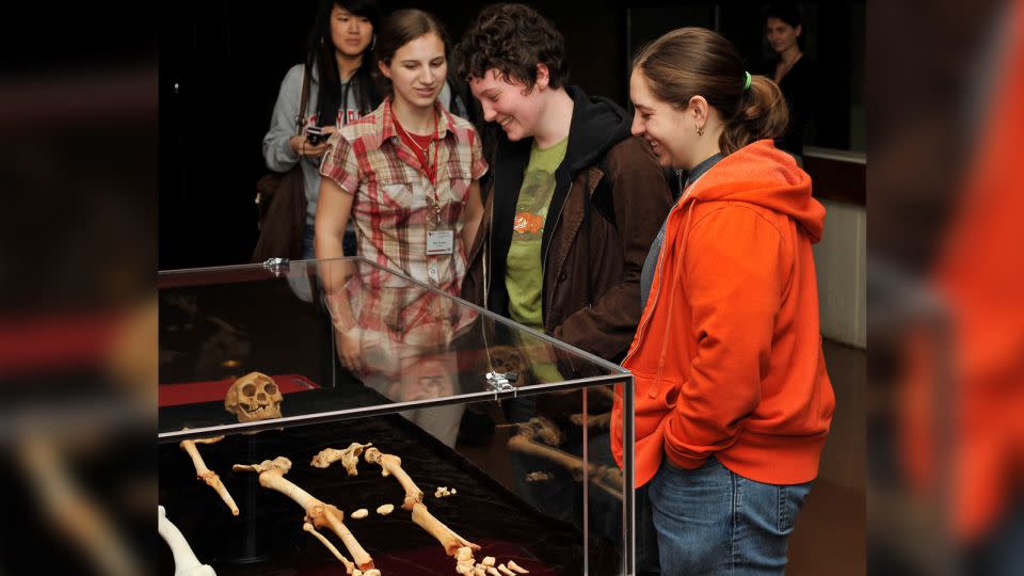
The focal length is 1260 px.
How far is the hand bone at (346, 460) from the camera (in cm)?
223.6
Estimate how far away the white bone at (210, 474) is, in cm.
213.1
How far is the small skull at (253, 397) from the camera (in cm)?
219.7
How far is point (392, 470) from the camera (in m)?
2.32
